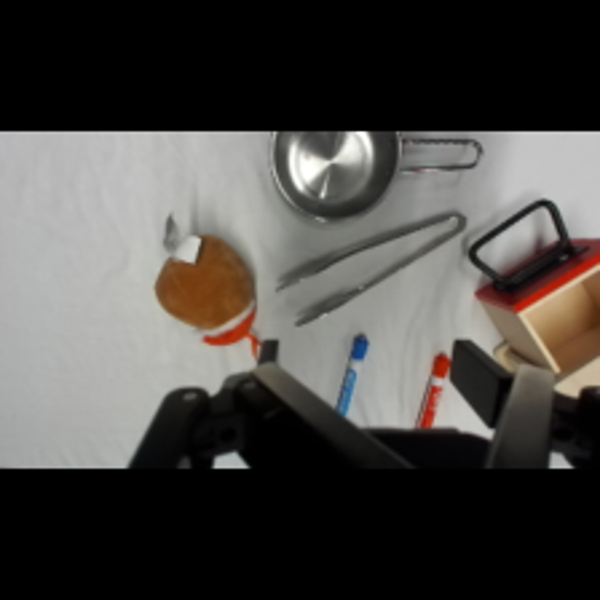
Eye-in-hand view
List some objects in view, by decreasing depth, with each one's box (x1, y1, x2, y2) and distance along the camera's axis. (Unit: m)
red marker: [418, 354, 453, 429]; 0.439 m
red wooden box: [477, 241, 600, 375]; 0.425 m
blue marker: [338, 335, 370, 418]; 0.424 m
metal tongs: [279, 212, 469, 327]; 0.395 m
stainless steel pan: [271, 131, 485, 222]; 0.376 m
brown plush toy: [155, 236, 260, 356]; 0.335 m

